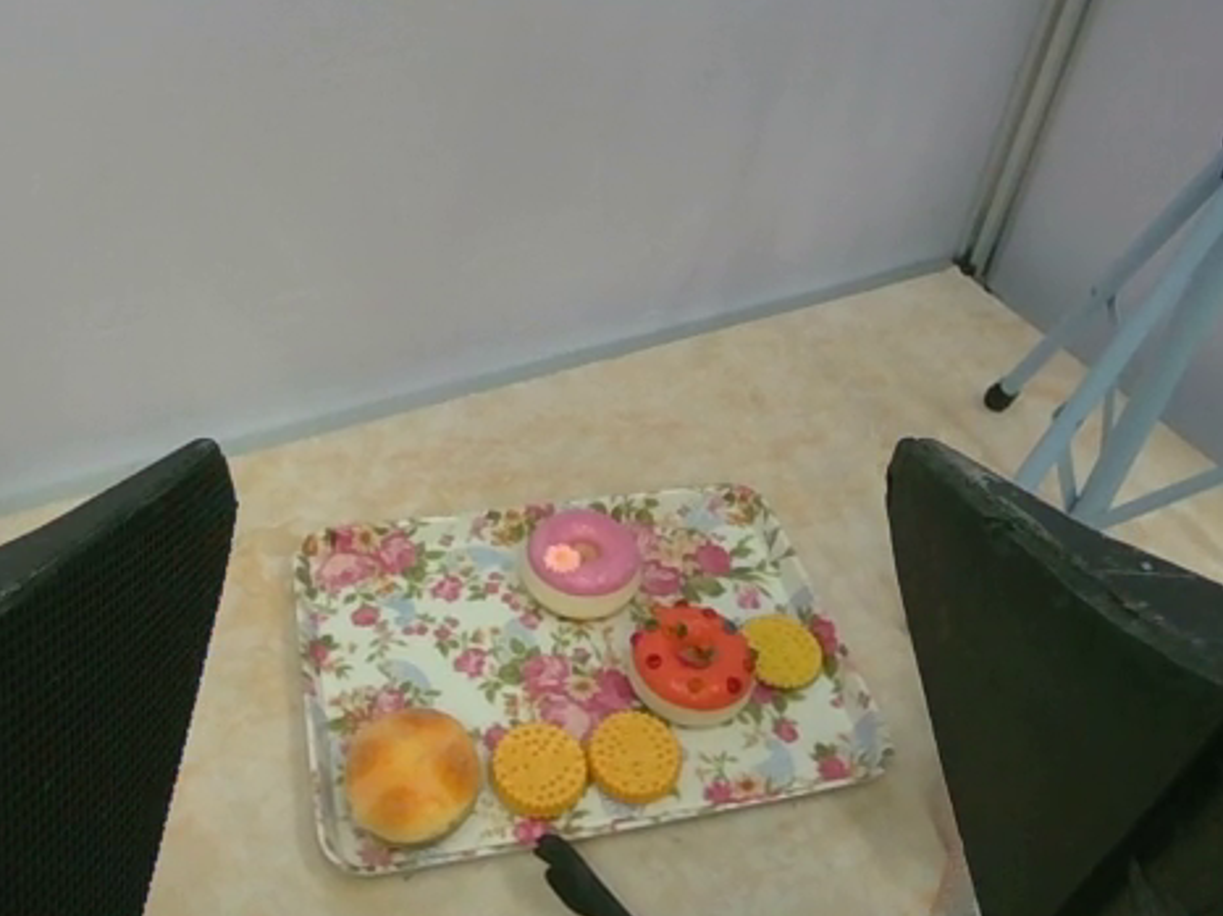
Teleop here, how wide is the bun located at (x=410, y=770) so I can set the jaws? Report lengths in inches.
I'd say 2.5 inches.
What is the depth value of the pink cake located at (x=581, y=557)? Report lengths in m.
It's roughly 0.652 metres from the lens.
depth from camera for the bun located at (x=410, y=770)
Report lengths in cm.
Around 52.4 centimetres.
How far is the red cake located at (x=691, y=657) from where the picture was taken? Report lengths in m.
Close to 0.604 metres.
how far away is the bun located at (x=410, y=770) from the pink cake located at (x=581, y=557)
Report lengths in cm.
Roughly 16.8 centimetres.
